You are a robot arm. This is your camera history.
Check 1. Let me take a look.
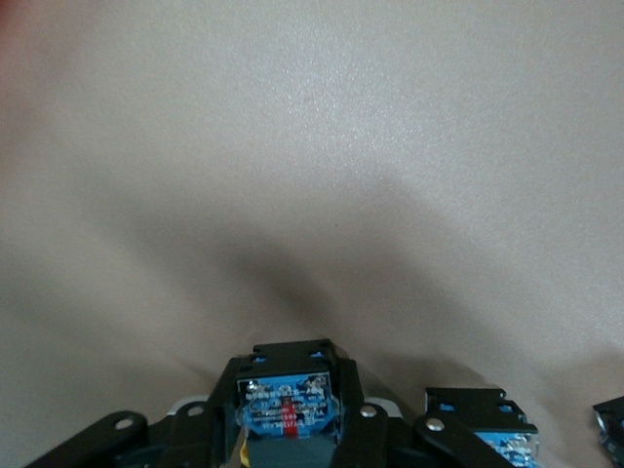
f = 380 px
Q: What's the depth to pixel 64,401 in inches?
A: 6.8 inches.
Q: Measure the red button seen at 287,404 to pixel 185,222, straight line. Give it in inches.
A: 3.1 inches.
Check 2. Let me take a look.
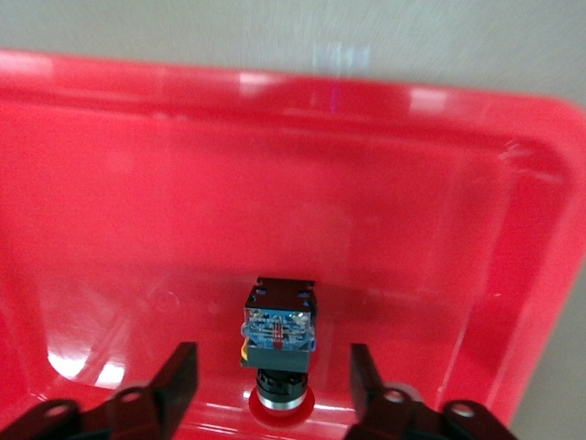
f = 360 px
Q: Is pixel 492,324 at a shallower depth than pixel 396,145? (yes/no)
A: No.
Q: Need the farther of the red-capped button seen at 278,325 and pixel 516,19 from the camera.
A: The red-capped button seen at 278,325.
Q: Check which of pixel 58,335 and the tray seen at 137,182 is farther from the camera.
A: Pixel 58,335.
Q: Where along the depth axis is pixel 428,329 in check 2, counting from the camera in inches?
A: 8.0 inches.
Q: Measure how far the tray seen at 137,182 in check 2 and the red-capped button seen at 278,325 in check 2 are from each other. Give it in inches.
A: 4.1 inches.
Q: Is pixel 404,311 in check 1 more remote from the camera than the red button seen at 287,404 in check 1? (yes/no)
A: Yes.
